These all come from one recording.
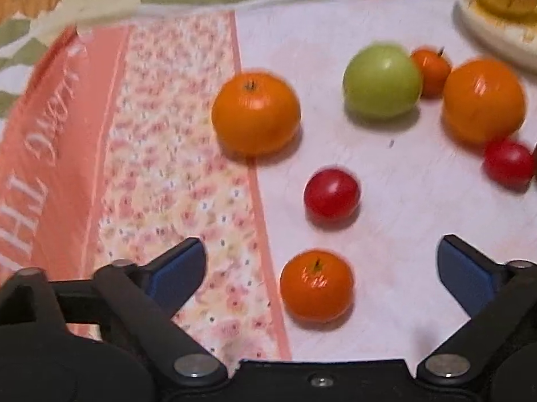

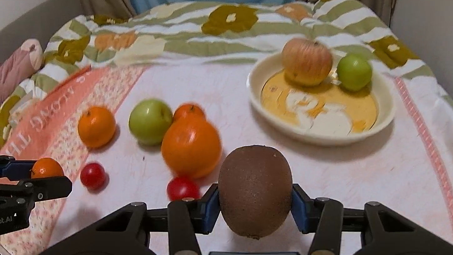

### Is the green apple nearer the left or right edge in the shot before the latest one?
Right.

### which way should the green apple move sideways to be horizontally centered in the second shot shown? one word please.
Right.

